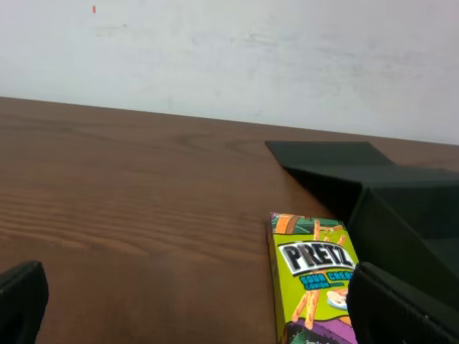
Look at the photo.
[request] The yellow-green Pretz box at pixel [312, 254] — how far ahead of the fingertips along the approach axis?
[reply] Measured along the approach axis, the fingertips are short of the yellow-green Pretz box at pixel [312, 254] by 157 millimeters.
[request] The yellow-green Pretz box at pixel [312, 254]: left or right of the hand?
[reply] The side of the gripper that the yellow-green Pretz box at pixel [312, 254] is on is the right.
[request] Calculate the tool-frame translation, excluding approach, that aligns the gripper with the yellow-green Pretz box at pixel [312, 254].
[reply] The sideways and vertical offset from the gripper's axis to the yellow-green Pretz box at pixel [312, 254] is 105 millimeters to the right and 130 millimeters down.
